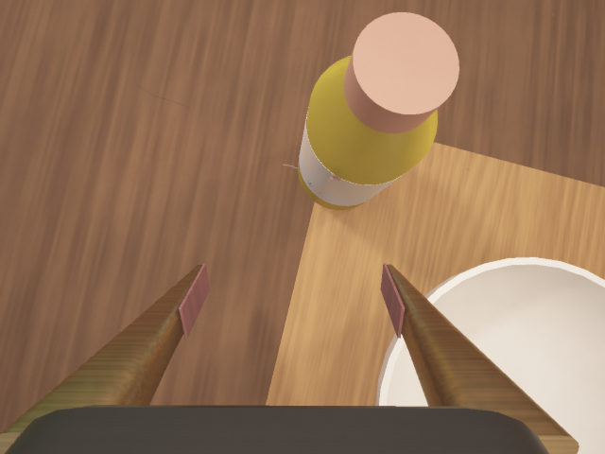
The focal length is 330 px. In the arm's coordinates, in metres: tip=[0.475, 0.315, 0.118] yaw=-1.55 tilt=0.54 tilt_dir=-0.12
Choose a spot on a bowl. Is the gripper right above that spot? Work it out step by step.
Bowl: at (525, 339)
Spot straight below the gripper: (291, 274)
Error right in the image ~ 0.129 m
Error up in the image ~ -0.036 m
Image right, in the arm's axes = (cos(yaw), sin(yaw)) = (cos(-1.55), sin(-1.55)) = (0.021, -1.000)
Image up, in the arm's axes = (-sin(yaw), cos(yaw)) = (1.000, 0.021)
Move = error right * image right + error up * image up = 0.129 * (0.021, -1.000) + (-0.036) * (1.000, 0.021) = (-0.033, -0.130) m
New position = tip + move = (0.475, 0.315) + (-0.033, -0.130) = (0.442, 0.185) m
Distance to move = sqrt((-0.033)**2 + (-0.130)**2) = 0.134 m
Lined up (within 0.02 m)? 0.134 >= 0.02, so no
